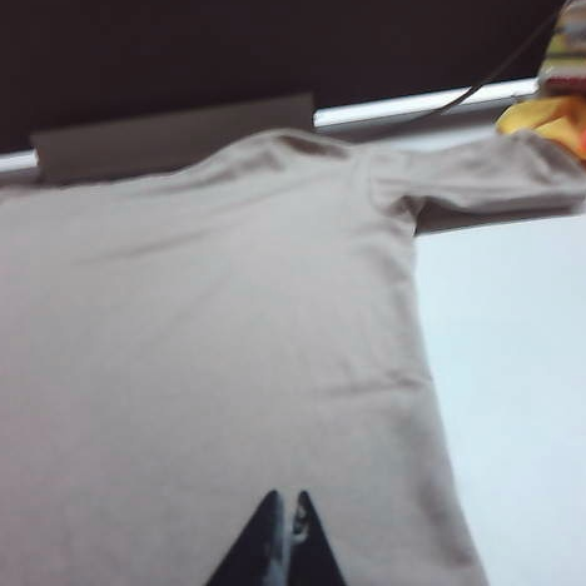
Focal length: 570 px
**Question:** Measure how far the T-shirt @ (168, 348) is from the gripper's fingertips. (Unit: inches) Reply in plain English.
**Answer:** approx 13.1 inches

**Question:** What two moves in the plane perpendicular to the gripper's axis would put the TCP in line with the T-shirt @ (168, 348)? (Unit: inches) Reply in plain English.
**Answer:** Go 4.6 inches left and 6.7 inches down.

